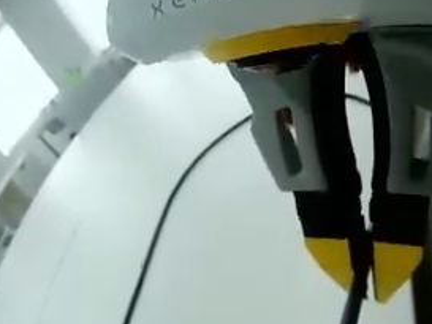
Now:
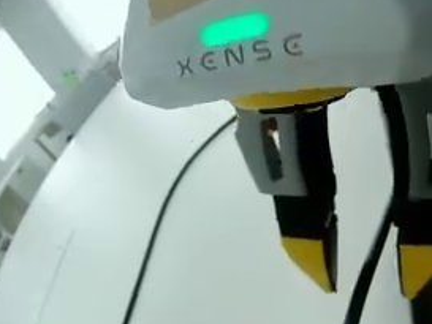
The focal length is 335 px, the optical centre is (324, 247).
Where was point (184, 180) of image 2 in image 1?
[188, 180]
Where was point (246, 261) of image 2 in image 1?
[249, 261]
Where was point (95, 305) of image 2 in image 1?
[97, 303]
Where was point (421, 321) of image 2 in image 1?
out of view
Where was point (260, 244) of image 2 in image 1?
[264, 244]
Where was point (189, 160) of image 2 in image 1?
[193, 159]
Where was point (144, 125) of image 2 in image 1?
[149, 124]
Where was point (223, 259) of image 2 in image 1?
[227, 259]
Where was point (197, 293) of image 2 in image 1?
[200, 292]
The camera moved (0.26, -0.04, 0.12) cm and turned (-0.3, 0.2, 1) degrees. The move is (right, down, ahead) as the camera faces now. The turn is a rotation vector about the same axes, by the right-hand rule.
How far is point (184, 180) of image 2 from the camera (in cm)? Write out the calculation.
In image 1: (188, 180)
Lens distortion: too large to triangulate
Depth ≈ 41.2 cm
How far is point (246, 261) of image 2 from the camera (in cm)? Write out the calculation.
In image 1: (249, 261)
Lens distortion: small
Without the rotation = (249, 261) rotated by (0.3, -0.2, -1) degrees = (248, 261)
Parallax in x = 248 - 246 = 2 px, too small to triangulate
Depth ≈ 29.2 cm
